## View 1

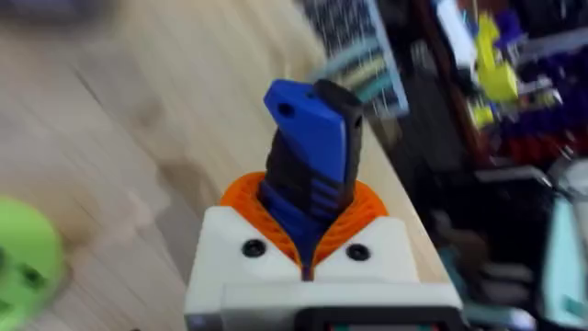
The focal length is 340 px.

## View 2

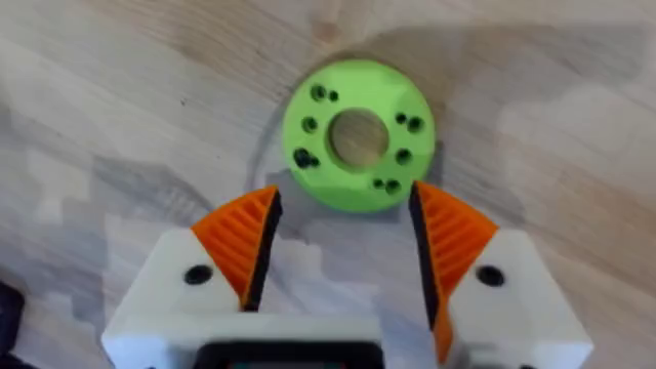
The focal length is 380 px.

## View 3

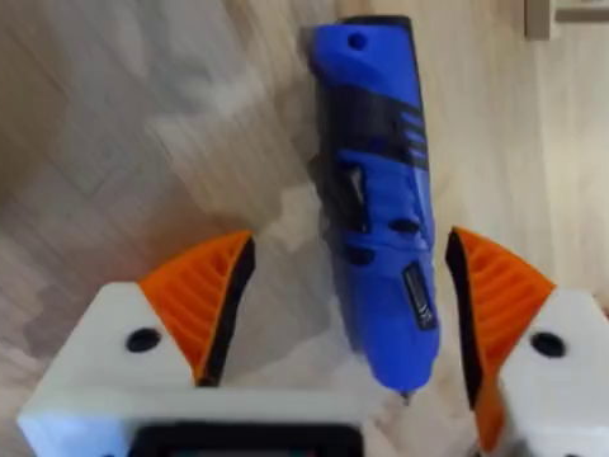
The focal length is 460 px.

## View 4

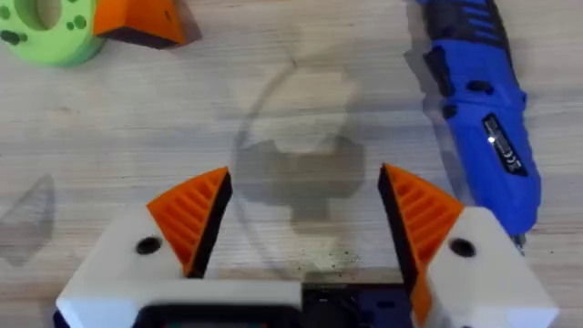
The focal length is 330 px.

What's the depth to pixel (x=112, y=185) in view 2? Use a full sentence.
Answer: The distance from the camera to pixel (x=112, y=185) in view 2 is 27.2 centimeters.
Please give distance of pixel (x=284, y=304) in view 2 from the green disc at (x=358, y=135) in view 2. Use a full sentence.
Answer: The direct distance between pixel (x=284, y=304) in view 2 and the green disc at (x=358, y=135) in view 2 works out to 13.6 centimeters.
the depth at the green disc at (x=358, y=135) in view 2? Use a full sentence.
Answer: The distance between the lens and the green disc at (x=358, y=135) in view 2 is 23.6 centimeters.
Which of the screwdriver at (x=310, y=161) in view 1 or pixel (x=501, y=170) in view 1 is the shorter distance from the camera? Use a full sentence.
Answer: The nearer to the camera, of the screwdriver at (x=310, y=161) in view 1 and pixel (x=501, y=170) in view 1, is the screwdriver at (x=310, y=161) in view 1.
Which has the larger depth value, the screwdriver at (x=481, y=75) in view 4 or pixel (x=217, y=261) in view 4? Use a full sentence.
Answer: Comparing how far the screwdriver at (x=481, y=75) in view 4 and pixel (x=217, y=261) in view 4 are from the camera, the farther is pixel (x=217, y=261) in view 4.
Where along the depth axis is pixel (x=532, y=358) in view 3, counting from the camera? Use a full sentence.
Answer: Looking through the camera, pixel (x=532, y=358) in view 3 is about 11.5 centimeters away.
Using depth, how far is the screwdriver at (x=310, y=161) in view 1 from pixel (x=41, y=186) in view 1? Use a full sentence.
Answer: The screwdriver at (x=310, y=161) in view 1 and pixel (x=41, y=186) in view 1 are 19.4 centimeters apart.
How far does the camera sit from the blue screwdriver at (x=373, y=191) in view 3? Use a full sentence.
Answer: The depth of the blue screwdriver at (x=373, y=191) in view 3 is 19.5 centimeters.
